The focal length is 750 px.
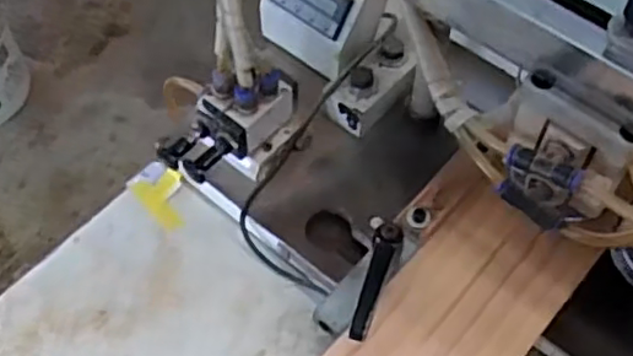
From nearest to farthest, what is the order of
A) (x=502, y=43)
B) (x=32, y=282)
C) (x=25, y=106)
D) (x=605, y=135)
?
(x=605, y=135) < (x=502, y=43) < (x=32, y=282) < (x=25, y=106)

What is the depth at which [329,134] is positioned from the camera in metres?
0.600

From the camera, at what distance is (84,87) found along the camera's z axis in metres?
1.683

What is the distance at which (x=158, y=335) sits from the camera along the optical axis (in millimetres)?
545

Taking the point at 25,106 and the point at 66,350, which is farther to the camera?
the point at 25,106

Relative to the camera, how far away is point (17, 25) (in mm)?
1763

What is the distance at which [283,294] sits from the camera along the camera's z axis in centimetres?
55.6

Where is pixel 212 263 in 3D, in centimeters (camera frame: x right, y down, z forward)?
(-8.0, 6.6, 57.4)

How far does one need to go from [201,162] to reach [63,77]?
1280 millimetres

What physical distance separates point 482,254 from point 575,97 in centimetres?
13.8

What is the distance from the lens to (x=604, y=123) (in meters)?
0.430

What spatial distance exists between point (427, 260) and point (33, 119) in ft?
4.168

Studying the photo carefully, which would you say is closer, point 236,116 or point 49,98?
point 236,116

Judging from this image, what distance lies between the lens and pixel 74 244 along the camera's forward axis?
1.912 ft

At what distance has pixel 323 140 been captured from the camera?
598 mm

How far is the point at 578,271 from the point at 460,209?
92 mm

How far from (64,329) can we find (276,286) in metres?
0.157

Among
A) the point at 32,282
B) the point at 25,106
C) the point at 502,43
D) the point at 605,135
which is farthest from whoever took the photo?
the point at 25,106

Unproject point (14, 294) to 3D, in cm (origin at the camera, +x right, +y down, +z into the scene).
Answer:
(-22.7, 8.7, 55.9)

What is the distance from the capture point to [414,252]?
0.524 metres

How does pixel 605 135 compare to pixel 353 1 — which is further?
pixel 353 1

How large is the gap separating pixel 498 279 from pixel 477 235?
0.035 m

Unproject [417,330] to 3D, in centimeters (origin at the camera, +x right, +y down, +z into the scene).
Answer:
(6.9, 10.4, 50.5)
